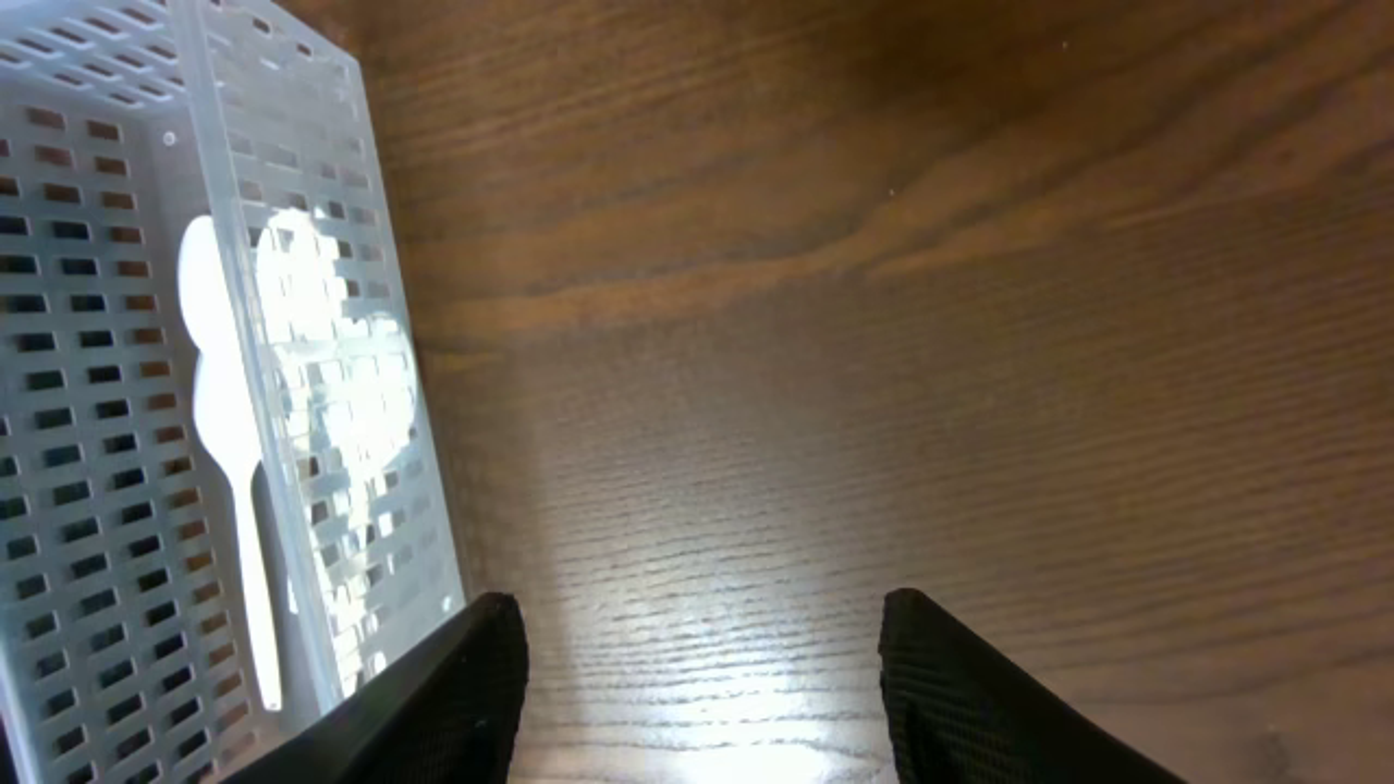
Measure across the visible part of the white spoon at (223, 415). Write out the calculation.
Physical span ≈ 21.1 cm
Edges: (191, 223), (273, 710)
Span in the image = sqrt((273 - 191)^2 + (710 - 223)^2) = 494 px
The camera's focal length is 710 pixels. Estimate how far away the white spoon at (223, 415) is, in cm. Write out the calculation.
Distance = focal length * physical span / span in the image = 710 * 21.1 / 494 = 30.3 cm
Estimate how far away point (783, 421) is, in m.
0.258
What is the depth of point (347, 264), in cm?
24.9
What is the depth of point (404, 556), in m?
0.247
